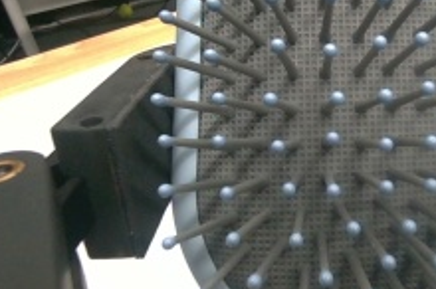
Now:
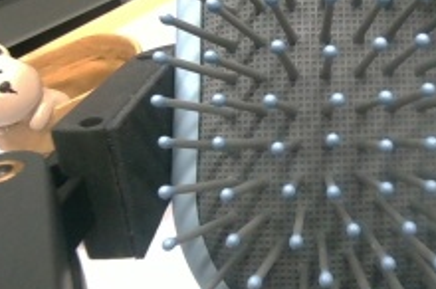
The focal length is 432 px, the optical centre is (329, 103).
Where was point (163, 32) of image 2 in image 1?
hidden
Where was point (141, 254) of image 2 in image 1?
on the gripper
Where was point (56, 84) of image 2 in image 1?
hidden
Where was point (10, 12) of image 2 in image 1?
out of view
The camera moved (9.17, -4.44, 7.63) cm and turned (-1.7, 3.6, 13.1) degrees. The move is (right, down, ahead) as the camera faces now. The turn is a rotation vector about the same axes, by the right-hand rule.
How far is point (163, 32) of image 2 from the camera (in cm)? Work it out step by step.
Same point in image 1: hidden, so can't triangulate
Estimated depth ≈ 40.1 cm
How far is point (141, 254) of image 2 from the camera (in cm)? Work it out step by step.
Same point in image 1: it moves with the camera, so can't triangulate
Estimated depth ≈ 7.8 cm
